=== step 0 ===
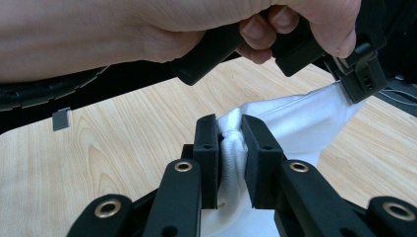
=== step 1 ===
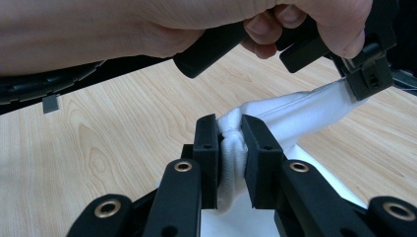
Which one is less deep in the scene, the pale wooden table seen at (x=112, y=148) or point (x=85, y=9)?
Point (x=85, y=9).
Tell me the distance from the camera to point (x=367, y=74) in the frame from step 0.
Approx. 14.0 cm.
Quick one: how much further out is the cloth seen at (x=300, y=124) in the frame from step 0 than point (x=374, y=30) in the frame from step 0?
Approx. 3.0 cm.
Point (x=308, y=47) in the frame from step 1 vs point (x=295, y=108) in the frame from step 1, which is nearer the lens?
Point (x=308, y=47) in the frame from step 1.
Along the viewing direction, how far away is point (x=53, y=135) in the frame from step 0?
Approx. 31.9 cm.
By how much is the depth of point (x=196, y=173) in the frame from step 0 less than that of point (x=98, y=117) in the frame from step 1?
25.8 cm.
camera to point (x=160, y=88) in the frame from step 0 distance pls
Approx. 40.9 cm.
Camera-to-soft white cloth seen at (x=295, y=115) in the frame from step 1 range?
Approx. 14.4 cm.
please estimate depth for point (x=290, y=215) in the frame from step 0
Approx. 6.8 cm.
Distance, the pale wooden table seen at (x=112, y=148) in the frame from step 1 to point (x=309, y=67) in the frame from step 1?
Approx. 39.0 cm.
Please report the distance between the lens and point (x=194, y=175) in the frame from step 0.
Approx. 6.8 cm.
